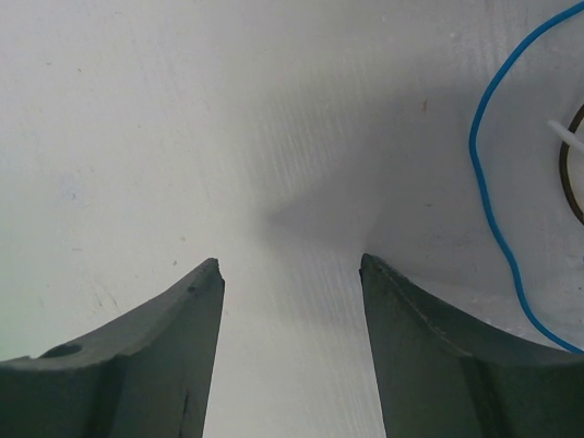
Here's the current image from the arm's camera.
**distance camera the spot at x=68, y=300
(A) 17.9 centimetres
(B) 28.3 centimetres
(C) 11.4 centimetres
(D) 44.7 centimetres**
(B) 28.3 centimetres

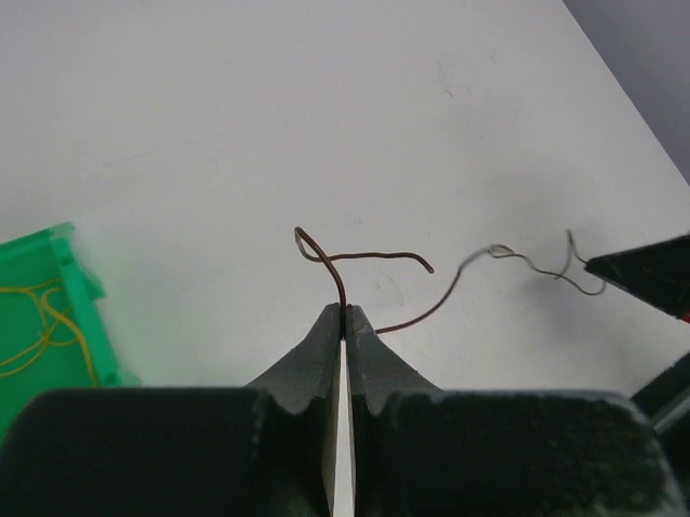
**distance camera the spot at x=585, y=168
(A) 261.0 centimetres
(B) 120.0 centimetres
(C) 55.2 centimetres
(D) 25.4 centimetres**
(C) 55.2 centimetres

